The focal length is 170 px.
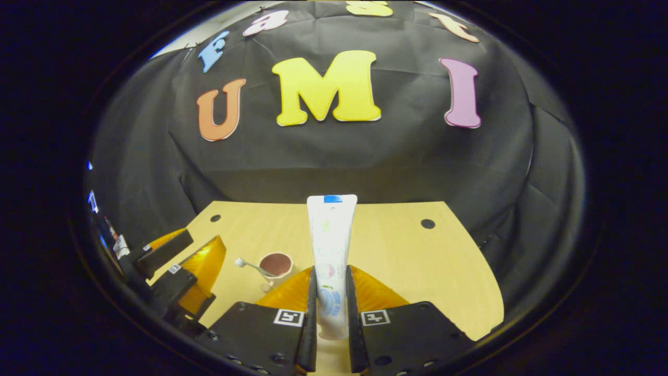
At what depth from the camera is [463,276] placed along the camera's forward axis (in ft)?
0.908

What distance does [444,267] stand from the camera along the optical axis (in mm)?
326

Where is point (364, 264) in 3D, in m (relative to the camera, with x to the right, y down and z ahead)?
(0.071, 0.197, 0.375)

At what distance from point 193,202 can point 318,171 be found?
0.826 meters

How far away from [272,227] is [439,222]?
0.574 metres

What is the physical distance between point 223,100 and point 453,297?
108.5 cm

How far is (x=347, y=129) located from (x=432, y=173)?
351 millimetres

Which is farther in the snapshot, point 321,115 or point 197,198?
point 197,198

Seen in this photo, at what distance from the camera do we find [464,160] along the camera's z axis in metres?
0.472

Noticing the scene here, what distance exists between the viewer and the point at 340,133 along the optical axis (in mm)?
521

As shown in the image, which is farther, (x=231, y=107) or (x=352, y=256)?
(x=231, y=107)

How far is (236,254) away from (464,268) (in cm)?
64.1

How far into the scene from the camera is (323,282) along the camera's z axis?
11.2 centimetres

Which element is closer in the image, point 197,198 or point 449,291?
point 449,291

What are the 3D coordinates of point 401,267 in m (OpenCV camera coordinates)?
(0.163, 0.205, 0.355)

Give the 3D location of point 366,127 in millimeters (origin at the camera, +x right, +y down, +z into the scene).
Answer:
(101, -240, 494)

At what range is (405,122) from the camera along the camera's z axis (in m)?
0.453

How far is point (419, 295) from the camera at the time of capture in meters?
0.266

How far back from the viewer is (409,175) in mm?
554

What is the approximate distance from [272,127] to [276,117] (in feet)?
0.146

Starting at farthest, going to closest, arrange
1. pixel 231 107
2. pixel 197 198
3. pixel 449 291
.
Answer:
pixel 197 198
pixel 231 107
pixel 449 291

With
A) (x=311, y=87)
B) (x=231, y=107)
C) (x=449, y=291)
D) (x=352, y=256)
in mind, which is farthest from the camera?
(x=231, y=107)

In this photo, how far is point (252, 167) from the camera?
2.001 ft
